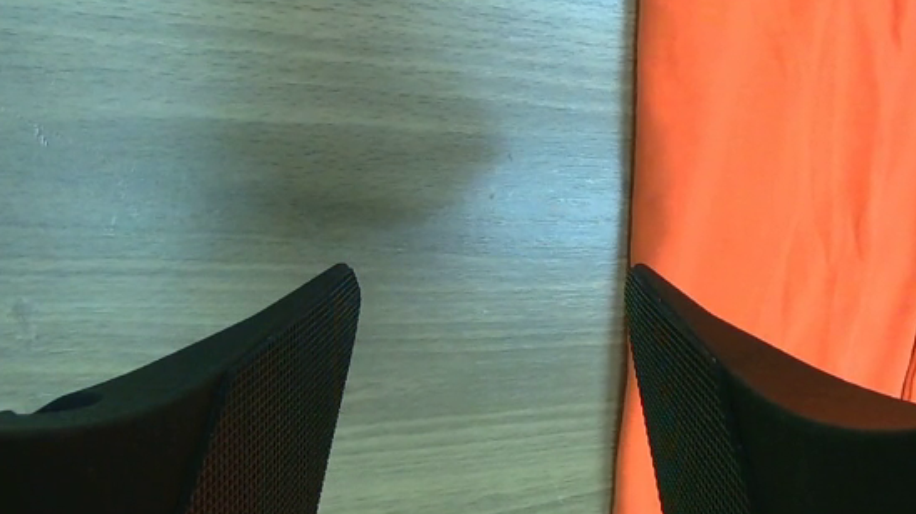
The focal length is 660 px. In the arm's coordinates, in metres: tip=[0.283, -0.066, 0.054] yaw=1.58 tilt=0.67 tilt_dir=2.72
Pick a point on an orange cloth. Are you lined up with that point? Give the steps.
Orange cloth: at (838, 181)
Where the gripper would land if lowered straight down: (445, 210)
Gap right in the picture: about 0.141 m
Gap up in the picture: about -0.002 m
Picture right, in the arm's axes = (cos(yaw), sin(yaw)) = (cos(1.58), sin(1.58)) = (-0.009, 1.000)
Picture up, in the arm's axes = (-sin(yaw), cos(yaw)) = (-1.000, -0.009)
Move = gap right * picture right + gap up * picture up = 0.141 * (-0.009, 1.000) + (-0.002) * (-1.000, -0.009) = (0.001, 0.141) m
Target = tip + move = (0.283, -0.066) + (0.001, 0.141) = (0.284, 0.075) m
Length of the move = sqrt(0.001^2 + 0.141^2) = 0.141 m
Lined up (within 0.02 m)? 0.141 >= 0.02, so no
